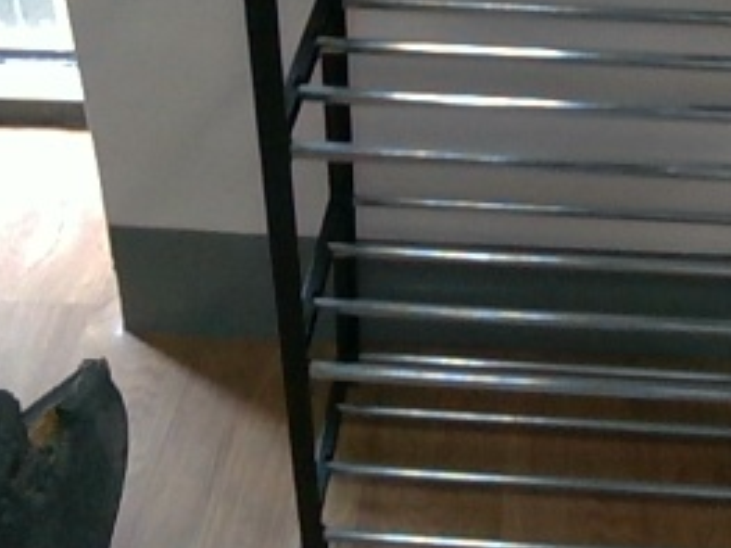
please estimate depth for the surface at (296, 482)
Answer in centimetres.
Roughly 71.5 cm.
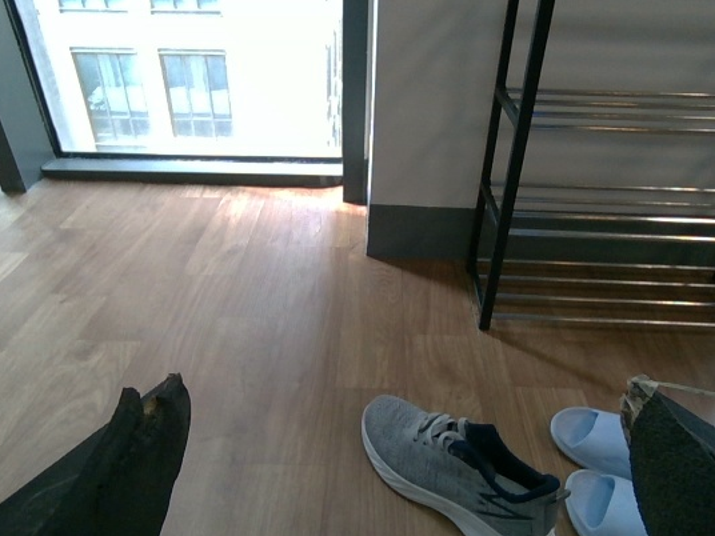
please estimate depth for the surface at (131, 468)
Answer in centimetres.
Roughly 7.7 cm.
